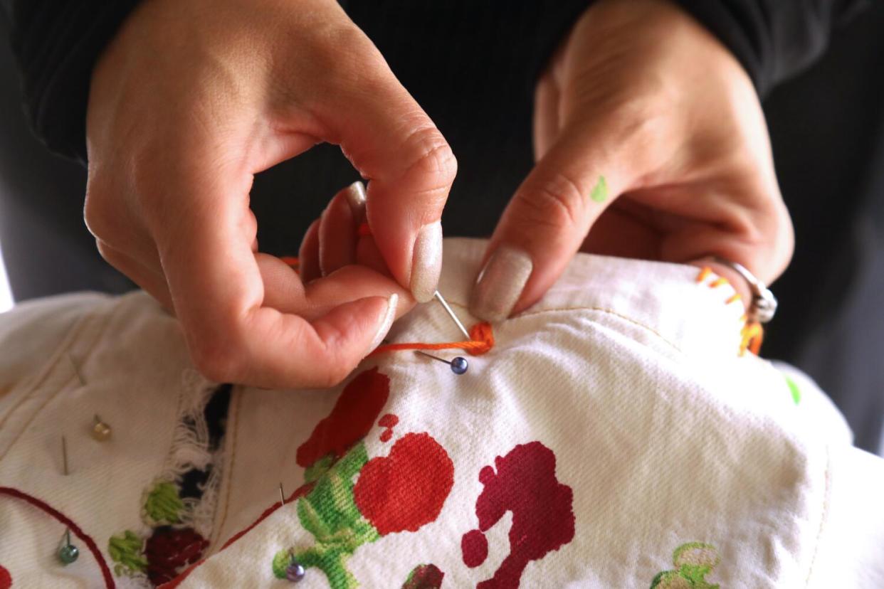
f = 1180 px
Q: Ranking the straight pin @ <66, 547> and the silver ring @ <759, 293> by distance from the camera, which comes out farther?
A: The silver ring.
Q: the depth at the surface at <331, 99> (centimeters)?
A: 23.6 cm.
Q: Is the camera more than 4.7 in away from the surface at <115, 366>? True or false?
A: True.
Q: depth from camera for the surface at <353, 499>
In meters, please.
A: 0.226 m.
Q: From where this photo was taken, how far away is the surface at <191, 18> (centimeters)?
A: 24.8 cm.
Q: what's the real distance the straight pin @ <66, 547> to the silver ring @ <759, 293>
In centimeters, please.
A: 18.5 cm.
